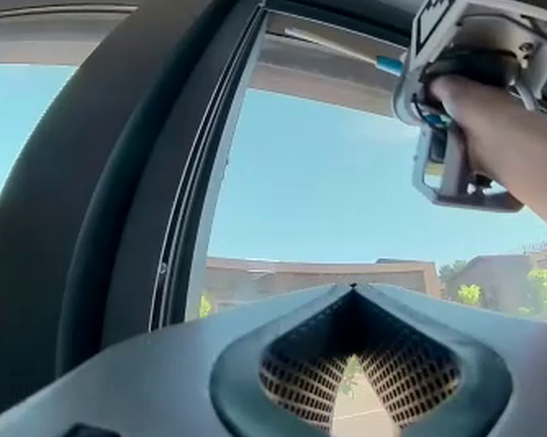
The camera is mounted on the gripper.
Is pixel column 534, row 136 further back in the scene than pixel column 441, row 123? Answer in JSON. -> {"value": false}
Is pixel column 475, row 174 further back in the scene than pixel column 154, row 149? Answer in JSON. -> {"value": false}
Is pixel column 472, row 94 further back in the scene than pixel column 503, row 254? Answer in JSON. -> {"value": false}
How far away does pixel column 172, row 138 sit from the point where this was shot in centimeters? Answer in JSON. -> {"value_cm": 19.2}
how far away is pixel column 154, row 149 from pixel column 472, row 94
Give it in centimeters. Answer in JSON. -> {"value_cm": 23.2}
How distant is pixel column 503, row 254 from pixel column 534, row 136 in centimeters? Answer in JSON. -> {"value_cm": 50.5}
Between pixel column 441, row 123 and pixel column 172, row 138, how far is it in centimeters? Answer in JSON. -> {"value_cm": 20.5}
